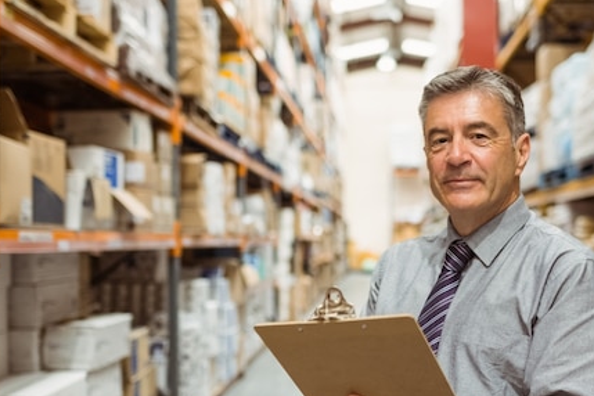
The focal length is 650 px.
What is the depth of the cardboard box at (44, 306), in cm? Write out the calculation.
Opposite edges: (8, 308), (79, 300)
Physical size ≈ 31.6 cm
Size in the image = √((79 - 8)² + (308 - 300)²) = 71 px
Distance = focal length × physical size / size in the image = 650 × 31.6 / 71 = 289.3 cm
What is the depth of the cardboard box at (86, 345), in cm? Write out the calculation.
Opposite edges: (41, 350), (130, 337)
Physical size ≈ 39.0 cm
Size in the image = √((130 - 41)² + (350 - 337)²) = 90 px
Distance = focal length × physical size / size in the image = 650 × 39.0 / 90 = 281.7 cm
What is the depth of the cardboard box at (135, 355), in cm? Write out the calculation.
Opposite edges: (136, 328), (136, 375)
Physical size ≈ 25.4 cm
Size in the image = 375 - 328 = 47 px
Distance = focal length × physical size / size in the image = 650 × 25.4 / 47 = 351.3 cm
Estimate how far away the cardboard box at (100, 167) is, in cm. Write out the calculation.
Opposite edges: (67, 157), (124, 171)
Physical size ≈ 26.4 cm
Size in the image = √((124 - 67)² + (171 - 157)²) = 59 px
Distance = focal length × physical size / size in the image = 650 × 26.4 / 59 = 290.8 cm
